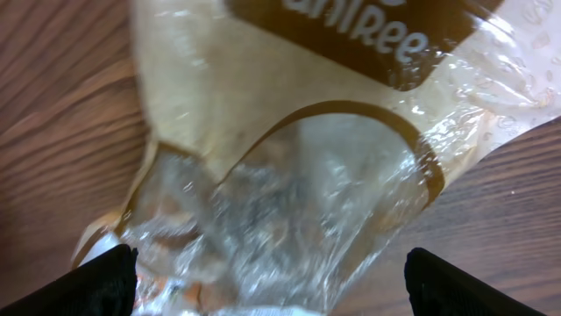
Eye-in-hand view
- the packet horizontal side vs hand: Right.
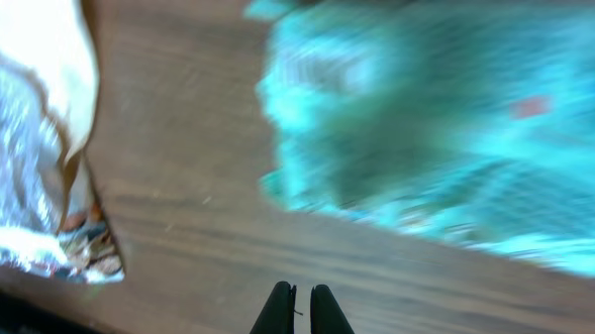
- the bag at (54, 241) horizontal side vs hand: Left.
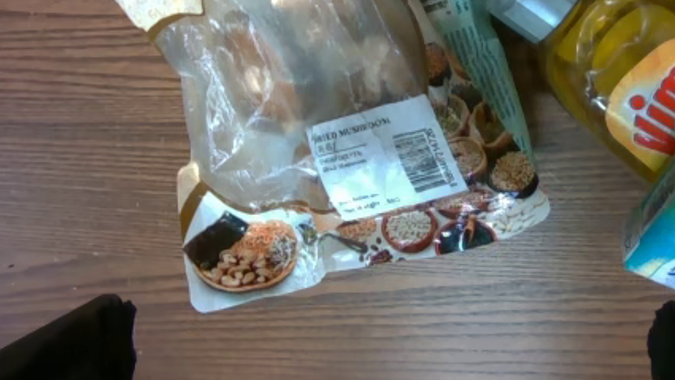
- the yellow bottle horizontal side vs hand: Right.
